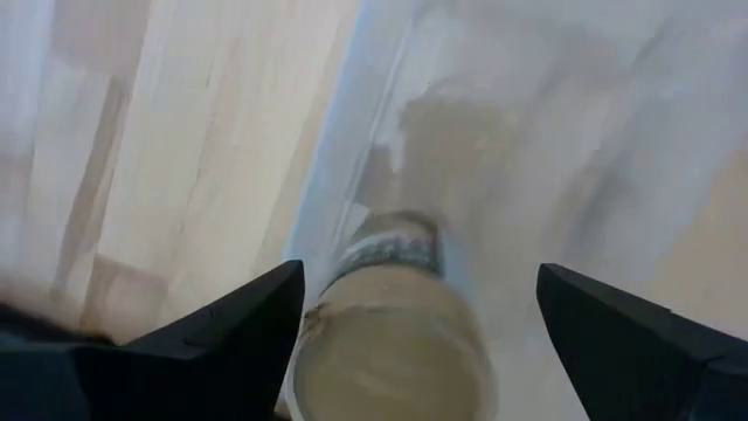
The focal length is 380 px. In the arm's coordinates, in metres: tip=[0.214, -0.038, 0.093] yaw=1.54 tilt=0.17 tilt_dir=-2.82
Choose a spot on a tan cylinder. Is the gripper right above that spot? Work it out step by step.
Tan cylinder: pixel (395, 339)
Where the gripper would land: (412, 280)
Offset right in the image: about -0.005 m
Offset up in the image: about -0.014 m
Image right, in the arm's axes = (cos(yaw), sin(yaw)) = (cos(1.54), sin(1.54)) = (0.031, 1.000)
Image up, in the arm's axes = (-sin(yaw), cos(yaw)) = (-1.000, 0.031)
Move = offset right * image right + offset up * image up = -0.005 * (0.031, 1.000) + (-0.014) * (-1.000, 0.031) = (0.014, -0.005) m
Goal = tip + move = (0.214, -0.038) + (0.014, -0.005) = (0.228, -0.043) m
Distance to move = sqrt(0.014^2 + (-0.005)^2) = 0.015 m
Lined up (within 0.02 m)? 0.015 < 0.02, so yes
